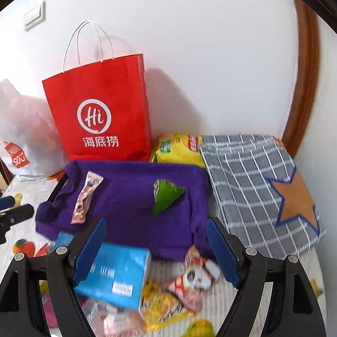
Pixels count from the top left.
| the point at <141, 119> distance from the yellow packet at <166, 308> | 32.7 centimetres |
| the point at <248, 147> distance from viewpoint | 38.6 centimetres |
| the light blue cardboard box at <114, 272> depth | 16.4 centimetres |
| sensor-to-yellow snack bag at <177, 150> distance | 39.6 centimetres |
